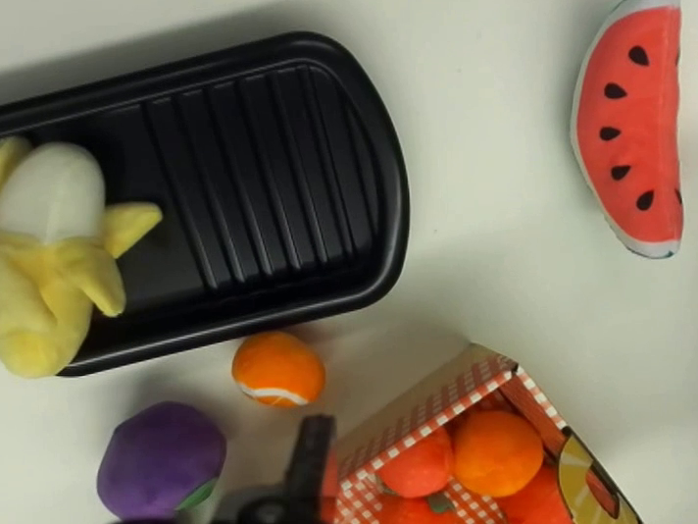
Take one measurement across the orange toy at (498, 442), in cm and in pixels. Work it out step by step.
Real span ≈ 5.5 cm
Edge pixels: (497, 498), (500, 410)
Span in pixels = √((500 - 497)² + (498 - 410)²) = 88 px
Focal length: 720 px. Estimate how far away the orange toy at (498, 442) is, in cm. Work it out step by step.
Distance = focal length · real span / span in pixels = 720 · 5.5 / 88 = 45.0 cm
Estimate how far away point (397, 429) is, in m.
0.406
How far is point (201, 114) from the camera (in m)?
0.397
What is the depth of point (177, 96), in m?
0.391
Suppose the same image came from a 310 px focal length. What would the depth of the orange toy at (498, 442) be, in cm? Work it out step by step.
Distance = focal length · real span / span in pixels = 310 · 5.5 / 88 = 19.4 cm
